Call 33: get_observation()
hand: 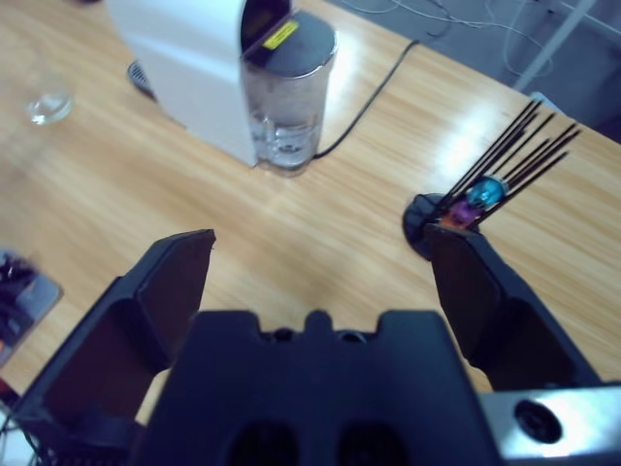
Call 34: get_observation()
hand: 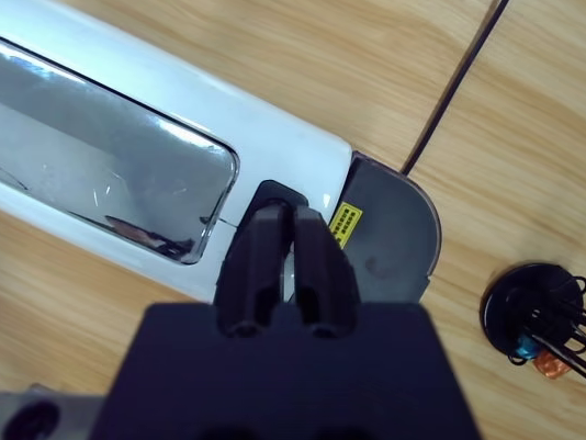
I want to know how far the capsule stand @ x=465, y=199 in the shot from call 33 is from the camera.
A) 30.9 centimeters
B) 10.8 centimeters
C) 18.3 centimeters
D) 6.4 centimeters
A
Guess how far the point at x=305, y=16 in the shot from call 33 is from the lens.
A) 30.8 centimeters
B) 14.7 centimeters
A
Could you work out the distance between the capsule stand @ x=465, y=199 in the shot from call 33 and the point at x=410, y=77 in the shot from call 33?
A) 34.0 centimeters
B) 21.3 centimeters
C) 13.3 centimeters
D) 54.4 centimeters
A
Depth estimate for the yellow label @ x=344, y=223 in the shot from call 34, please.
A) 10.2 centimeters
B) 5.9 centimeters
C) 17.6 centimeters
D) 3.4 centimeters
C
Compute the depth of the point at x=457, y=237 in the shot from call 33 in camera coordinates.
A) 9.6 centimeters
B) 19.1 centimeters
A
